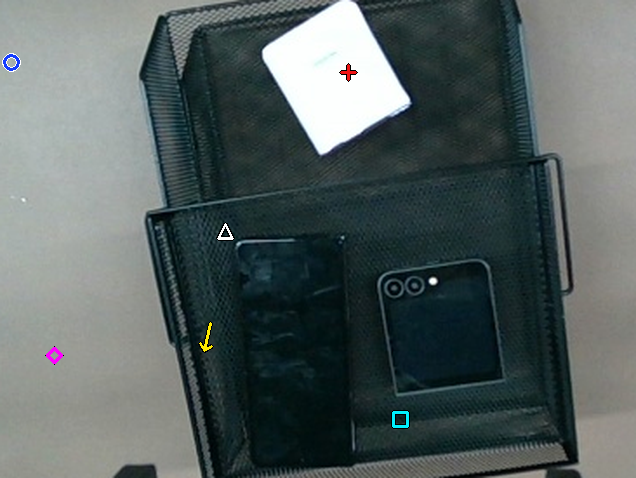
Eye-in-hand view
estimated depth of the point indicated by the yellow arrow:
0.48 m.
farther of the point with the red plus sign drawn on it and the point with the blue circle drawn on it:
The point with the blue circle drawn on it.
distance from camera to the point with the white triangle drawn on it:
0.52 m.
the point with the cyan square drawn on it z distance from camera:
0.50 m.
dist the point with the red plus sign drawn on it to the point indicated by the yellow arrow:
0.22 m.
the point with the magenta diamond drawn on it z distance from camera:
0.62 m.
